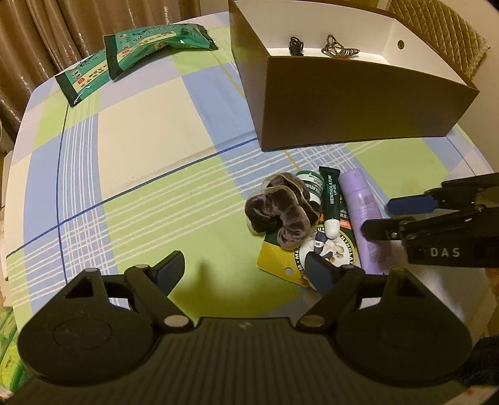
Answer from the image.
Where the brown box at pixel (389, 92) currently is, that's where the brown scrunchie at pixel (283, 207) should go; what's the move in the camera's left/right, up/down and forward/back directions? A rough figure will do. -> Right 4 in, up 4 in and forward 1 in
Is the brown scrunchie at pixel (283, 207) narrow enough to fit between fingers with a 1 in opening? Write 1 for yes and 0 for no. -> 0
